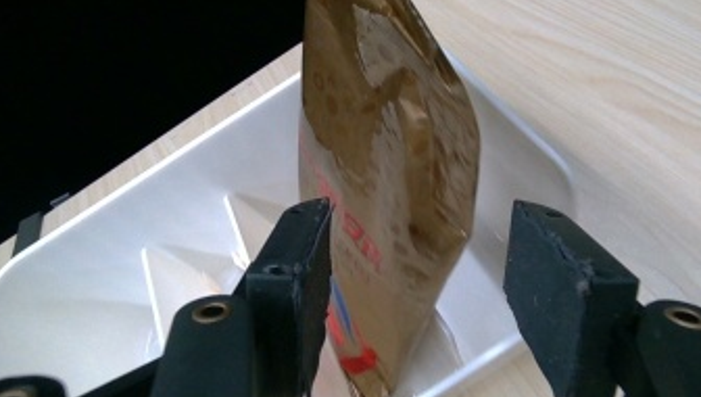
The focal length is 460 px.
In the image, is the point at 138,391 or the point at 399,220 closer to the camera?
the point at 138,391

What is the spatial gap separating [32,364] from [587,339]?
0.236 m

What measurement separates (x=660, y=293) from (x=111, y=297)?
0.274 metres

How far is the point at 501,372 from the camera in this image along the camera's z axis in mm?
199

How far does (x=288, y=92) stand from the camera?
0.216 meters

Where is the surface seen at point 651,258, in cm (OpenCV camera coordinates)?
(13.9, 2.7, 20.1)

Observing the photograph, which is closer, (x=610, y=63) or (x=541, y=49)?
(x=610, y=63)

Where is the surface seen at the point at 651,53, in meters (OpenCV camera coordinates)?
(0.179, -0.086, 0.259)

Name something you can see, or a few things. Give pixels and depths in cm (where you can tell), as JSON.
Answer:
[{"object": "gold snack bag", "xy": [387, 159]}, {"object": "white divided tray", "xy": [90, 264], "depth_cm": 23.3}]

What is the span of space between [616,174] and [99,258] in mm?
267

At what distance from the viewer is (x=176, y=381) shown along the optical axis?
0.185ft

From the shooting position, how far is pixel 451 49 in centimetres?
32.2

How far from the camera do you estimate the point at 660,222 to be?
0.207 meters

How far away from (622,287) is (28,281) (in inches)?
9.80

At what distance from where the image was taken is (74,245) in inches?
8.77

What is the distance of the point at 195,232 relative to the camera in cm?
24.6

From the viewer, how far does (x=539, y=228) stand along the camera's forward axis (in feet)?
0.277

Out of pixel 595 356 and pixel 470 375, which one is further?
pixel 470 375
